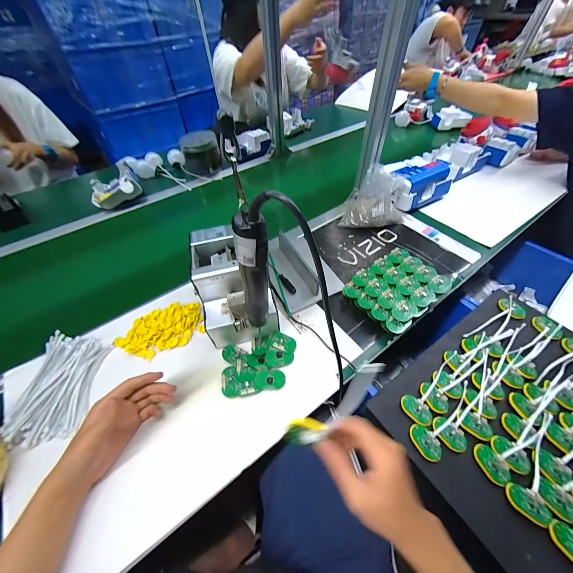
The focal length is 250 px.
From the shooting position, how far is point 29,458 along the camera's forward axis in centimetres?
36.7

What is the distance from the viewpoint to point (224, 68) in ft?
3.345

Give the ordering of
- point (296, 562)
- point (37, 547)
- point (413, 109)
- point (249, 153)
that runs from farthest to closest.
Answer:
point (413, 109) > point (249, 153) > point (296, 562) > point (37, 547)

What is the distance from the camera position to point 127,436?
37.2 centimetres

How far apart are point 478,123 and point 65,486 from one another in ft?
4.530

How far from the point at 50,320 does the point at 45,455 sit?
34.8 centimetres

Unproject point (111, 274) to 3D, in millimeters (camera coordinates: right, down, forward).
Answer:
(-617, -44, 873)

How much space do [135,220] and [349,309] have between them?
79.0cm

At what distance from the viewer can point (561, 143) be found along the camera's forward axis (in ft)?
2.292

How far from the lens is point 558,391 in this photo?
45.0 cm

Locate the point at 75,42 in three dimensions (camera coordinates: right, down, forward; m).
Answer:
(-1.225, -1.421, 1.439)

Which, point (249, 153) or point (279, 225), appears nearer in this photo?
point (249, 153)

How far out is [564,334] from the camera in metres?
0.534

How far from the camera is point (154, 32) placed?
5.082 ft

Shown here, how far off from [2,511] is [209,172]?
0.937m

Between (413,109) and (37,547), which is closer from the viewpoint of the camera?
(37,547)

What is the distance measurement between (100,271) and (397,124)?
1359 millimetres

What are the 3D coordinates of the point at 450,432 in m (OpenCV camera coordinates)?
(0.282, 0.252, 0.426)

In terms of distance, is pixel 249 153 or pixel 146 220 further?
pixel 249 153

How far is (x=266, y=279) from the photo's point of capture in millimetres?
335

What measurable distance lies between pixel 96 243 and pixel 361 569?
39.14 inches

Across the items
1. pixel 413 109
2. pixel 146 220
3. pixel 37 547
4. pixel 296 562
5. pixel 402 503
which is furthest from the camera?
pixel 413 109

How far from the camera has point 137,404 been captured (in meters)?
0.384
